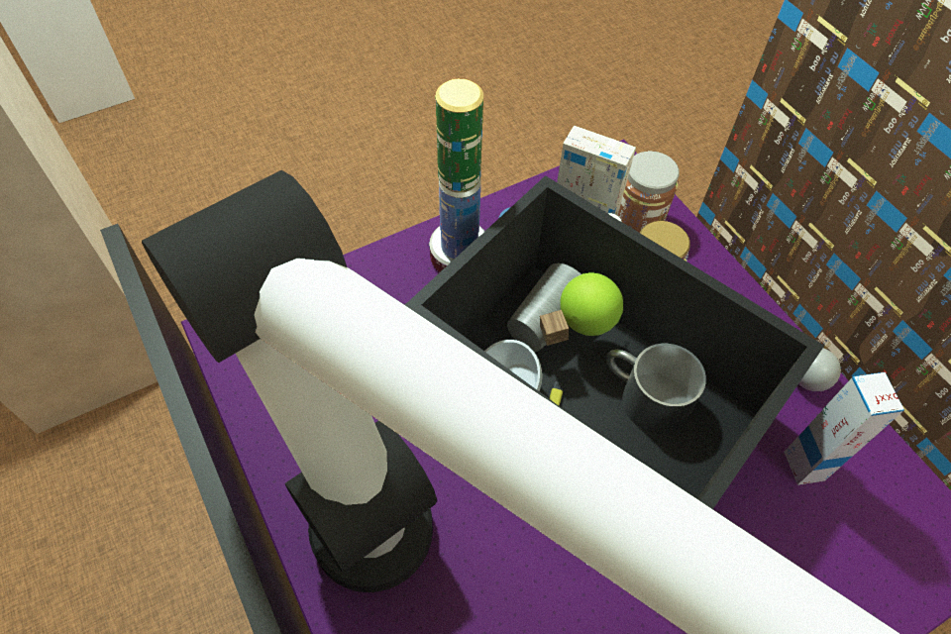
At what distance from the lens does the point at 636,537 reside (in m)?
0.495

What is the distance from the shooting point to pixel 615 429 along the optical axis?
37.07 inches

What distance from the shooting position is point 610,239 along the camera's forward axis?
0.921m

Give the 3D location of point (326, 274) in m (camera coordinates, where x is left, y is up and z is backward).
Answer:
(0.107, 0.030, -0.542)

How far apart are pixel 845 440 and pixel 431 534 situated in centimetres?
45.8

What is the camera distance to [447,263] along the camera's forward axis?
1.039 metres

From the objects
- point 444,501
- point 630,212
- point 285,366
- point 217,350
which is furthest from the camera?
point 630,212

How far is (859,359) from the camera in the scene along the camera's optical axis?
1354 mm

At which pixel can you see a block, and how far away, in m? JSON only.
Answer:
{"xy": [554, 327], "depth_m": 0.913}

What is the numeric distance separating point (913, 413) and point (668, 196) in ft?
2.104

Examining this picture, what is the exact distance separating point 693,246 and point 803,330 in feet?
1.593

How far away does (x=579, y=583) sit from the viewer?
84.2 cm

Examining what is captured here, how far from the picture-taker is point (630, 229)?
35.50 inches

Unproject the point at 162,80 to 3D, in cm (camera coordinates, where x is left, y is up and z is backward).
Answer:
(108.6, 82.1, -262.4)

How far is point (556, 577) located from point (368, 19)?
8.151 feet

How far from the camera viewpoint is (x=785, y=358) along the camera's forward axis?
853 mm

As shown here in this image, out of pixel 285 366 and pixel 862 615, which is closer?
pixel 862 615

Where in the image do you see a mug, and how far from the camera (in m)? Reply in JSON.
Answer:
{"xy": [662, 381], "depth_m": 0.975}

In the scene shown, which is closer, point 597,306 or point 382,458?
point 382,458
